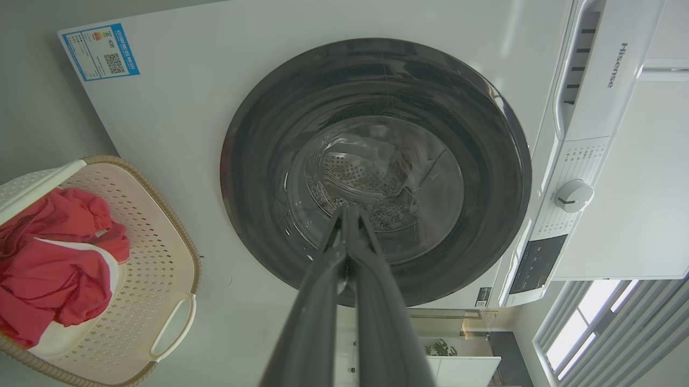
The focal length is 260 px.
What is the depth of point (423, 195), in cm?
47.0
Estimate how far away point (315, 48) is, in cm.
34.5
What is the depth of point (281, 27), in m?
0.338
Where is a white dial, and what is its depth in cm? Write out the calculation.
Position in the image: (575, 194)
Endpoints: (564, 210), (584, 181)
Size in pixels = √((584 − 564)² + (210 − 181)²) = 35 px
True size ≈ 5.4 cm
Distance from the camera = focal length × true size ÷ size in pixels = 260 × 5.4 ÷ 35 = 40.1 cm
